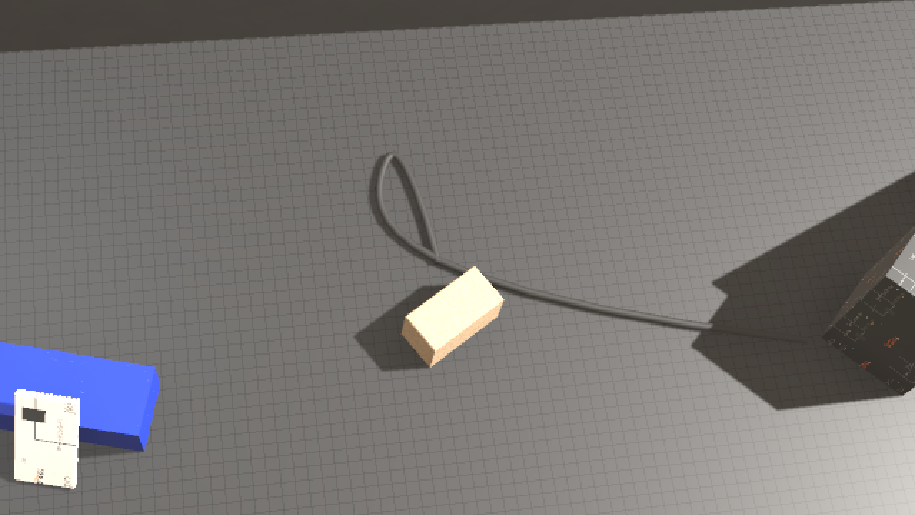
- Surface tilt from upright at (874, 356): 0°
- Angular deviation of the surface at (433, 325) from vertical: 90°
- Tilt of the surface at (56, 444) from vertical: 36°
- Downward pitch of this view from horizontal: 65°
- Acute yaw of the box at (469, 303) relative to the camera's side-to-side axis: 40°
